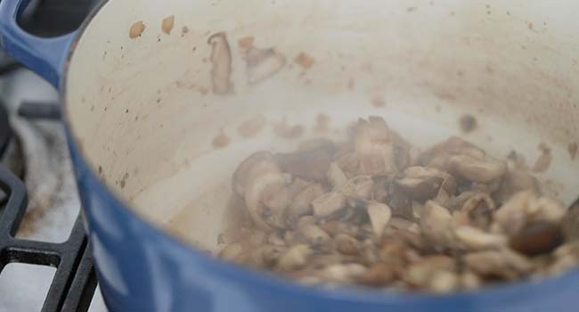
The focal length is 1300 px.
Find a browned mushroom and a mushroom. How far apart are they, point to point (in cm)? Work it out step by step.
Browned mushroom: pixel (424, 183), depth ≈ 62.3 cm
Mushroom: pixel (261, 189), depth ≈ 63.0 cm
Offset in the image plane ≈ 7.8 cm
Depth offset = 63.0 − 62.3 = 0.7 cm
Straight-line distance = √(offset in the image plane² + depth offset²) = √(7.8² + 0.7²) = 7.8 cm
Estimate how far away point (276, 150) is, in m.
0.683
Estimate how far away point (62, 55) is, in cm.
55.2
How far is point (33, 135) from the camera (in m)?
0.760
